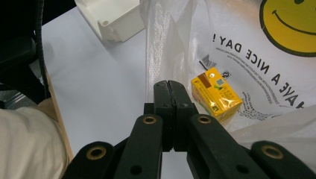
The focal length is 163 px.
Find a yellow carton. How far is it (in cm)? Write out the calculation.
Location: (215, 95)
Edge pixels: (201, 106), (228, 84)
Size in the image = √((228 − 201)² + (106 − 84)²) = 35 px
Actual size ≈ 4.6 cm
Distance = focal length × actual size / size in the image = 163 × 4.6 / 35 = 21.4 cm
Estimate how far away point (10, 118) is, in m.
0.348
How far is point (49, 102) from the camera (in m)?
0.477
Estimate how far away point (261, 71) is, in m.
0.262
